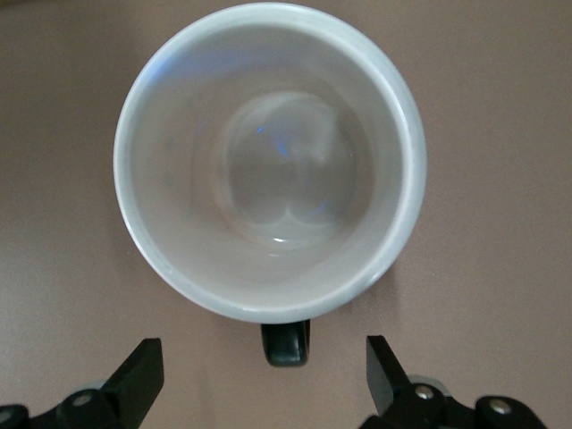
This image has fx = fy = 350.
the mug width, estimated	10 cm
